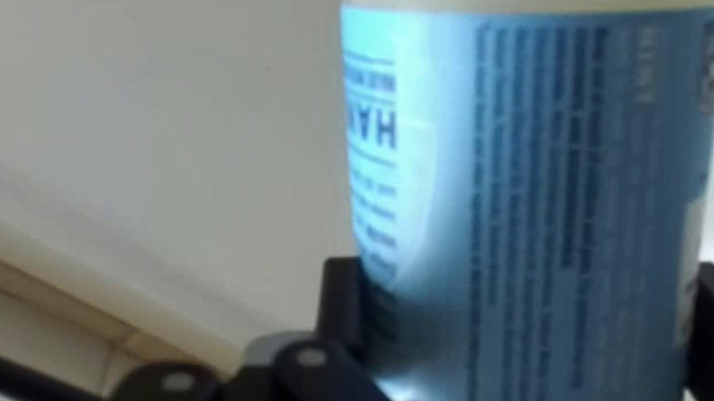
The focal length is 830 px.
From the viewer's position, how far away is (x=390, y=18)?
13.2 centimetres

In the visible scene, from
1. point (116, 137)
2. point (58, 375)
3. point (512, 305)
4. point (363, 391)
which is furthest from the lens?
point (58, 375)

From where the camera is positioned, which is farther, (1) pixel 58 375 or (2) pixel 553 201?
(1) pixel 58 375

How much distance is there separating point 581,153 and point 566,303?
25mm

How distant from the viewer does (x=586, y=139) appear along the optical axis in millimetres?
126

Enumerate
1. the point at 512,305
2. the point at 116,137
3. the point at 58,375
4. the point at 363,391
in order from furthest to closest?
the point at 58,375 > the point at 116,137 > the point at 512,305 > the point at 363,391

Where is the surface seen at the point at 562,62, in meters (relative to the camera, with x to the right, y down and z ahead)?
(0.030, -0.020, 0.122)

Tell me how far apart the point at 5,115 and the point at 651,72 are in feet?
0.677

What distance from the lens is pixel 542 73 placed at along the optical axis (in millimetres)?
123

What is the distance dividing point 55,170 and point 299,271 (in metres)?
0.101

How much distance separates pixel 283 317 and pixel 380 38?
220mm

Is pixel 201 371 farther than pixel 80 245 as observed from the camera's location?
No

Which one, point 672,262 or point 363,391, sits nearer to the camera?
point 363,391

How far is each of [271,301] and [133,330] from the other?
0.183ft

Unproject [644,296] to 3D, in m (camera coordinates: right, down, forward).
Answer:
(0.048, 0.016, 0.137)

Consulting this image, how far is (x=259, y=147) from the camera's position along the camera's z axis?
11.40 inches

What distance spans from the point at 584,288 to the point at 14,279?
0.233 meters

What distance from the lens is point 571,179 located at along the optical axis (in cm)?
12.8

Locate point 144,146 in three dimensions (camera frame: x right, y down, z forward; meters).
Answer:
(-0.071, -0.018, 0.278)

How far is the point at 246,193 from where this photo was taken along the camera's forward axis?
29.9cm

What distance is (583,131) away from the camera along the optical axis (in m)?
0.125

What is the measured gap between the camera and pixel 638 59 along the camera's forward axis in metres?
0.123

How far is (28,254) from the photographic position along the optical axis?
294 millimetres
